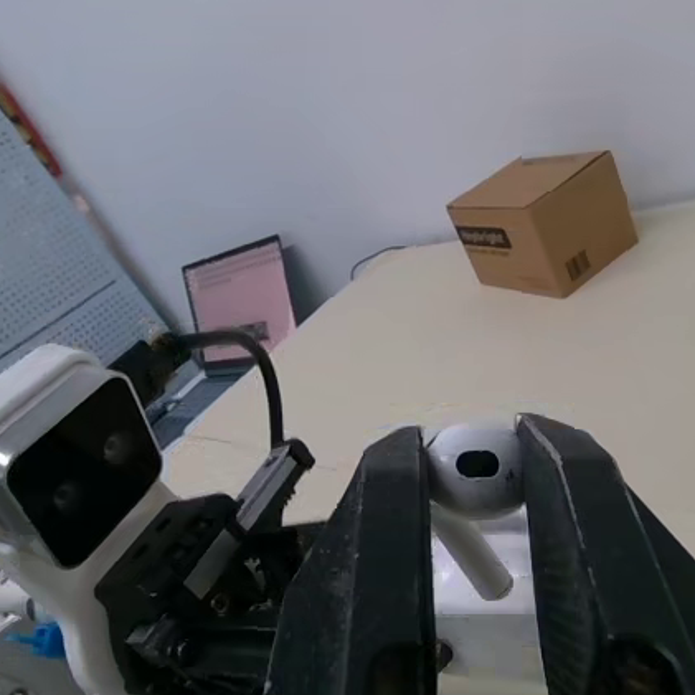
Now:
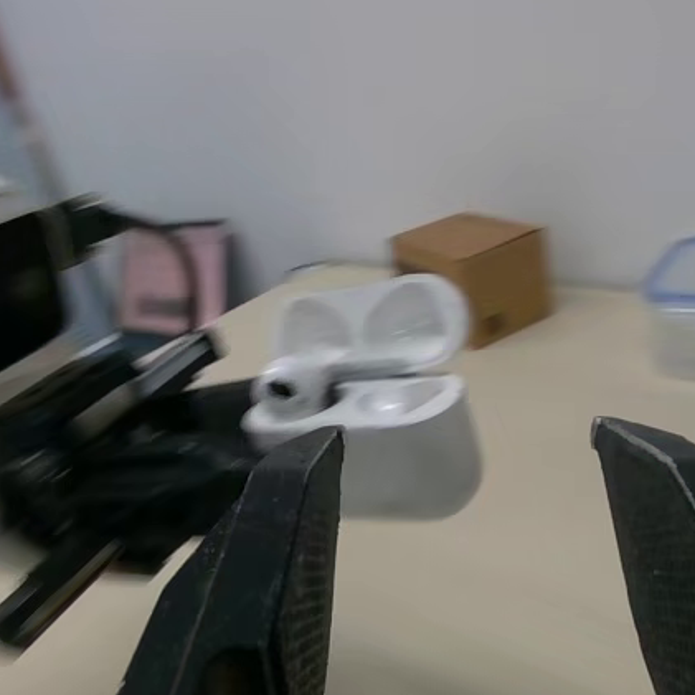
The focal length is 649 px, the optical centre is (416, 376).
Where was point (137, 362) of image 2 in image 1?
moved
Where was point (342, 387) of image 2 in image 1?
moved
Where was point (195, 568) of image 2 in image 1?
on the gripper
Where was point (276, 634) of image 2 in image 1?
on the gripper
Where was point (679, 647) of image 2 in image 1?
on the gripper
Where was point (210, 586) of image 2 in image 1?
on the gripper
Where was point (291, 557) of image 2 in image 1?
on the gripper
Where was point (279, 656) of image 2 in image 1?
on the gripper
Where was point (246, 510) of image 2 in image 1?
on the gripper
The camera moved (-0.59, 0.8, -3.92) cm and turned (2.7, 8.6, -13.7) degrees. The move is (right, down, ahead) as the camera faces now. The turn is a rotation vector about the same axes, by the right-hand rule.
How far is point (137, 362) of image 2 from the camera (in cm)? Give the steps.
Same point in image 1: it moved, so can't triangulate
Estimated depth: about 19.3 cm
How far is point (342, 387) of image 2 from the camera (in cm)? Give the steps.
Same point in image 1: it moved, so can't triangulate
Estimated depth: about 17.1 cm
